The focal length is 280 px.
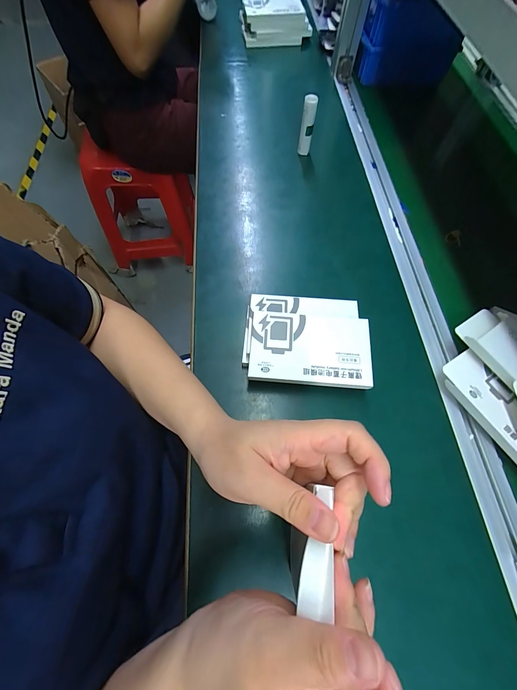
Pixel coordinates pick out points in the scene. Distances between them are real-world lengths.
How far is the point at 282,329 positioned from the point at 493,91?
2.655ft

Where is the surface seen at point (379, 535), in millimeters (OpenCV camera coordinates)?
(120, 190, 277)

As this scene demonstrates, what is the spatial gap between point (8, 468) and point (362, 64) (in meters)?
0.834

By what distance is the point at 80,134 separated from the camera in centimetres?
126.4

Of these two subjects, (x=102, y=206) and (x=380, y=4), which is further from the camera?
(x=102, y=206)

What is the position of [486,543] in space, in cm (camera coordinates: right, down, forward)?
(22.3, 19.4, 27.2)

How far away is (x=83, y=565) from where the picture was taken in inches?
7.39

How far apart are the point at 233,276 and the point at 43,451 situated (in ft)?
0.960

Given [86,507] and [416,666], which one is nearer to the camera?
[86,507]

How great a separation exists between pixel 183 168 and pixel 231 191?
669 mm

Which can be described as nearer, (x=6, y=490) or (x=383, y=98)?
(x=6, y=490)

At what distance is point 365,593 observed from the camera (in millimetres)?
165

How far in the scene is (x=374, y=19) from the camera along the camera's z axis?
1.714 ft

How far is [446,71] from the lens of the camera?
58.6cm

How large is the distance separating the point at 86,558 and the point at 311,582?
0.154m

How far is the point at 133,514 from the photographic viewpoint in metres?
0.244

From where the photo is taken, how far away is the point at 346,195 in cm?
47.7

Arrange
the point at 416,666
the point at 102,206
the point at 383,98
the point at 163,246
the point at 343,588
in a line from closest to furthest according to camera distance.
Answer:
the point at 343,588
the point at 416,666
the point at 383,98
the point at 102,206
the point at 163,246

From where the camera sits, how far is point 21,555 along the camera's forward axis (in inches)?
6.38

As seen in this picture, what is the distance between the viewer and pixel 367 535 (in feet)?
0.909

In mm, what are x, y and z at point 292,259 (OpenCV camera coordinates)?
(51, -128, 414)

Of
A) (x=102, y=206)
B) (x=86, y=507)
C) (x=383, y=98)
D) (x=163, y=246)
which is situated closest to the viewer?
(x=86, y=507)

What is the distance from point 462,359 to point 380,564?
236mm
